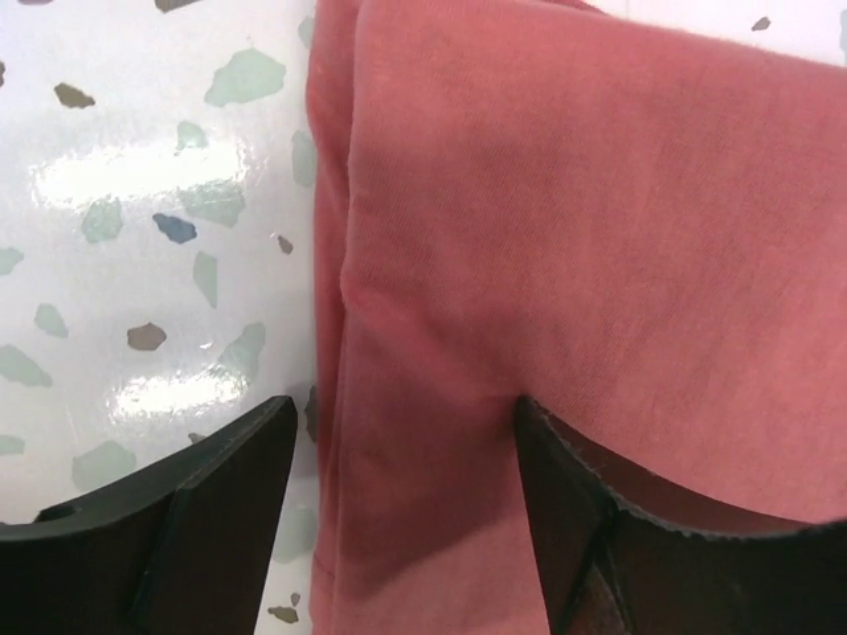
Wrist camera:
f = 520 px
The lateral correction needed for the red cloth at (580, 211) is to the right.
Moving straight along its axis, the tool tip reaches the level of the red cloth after 1 inch.
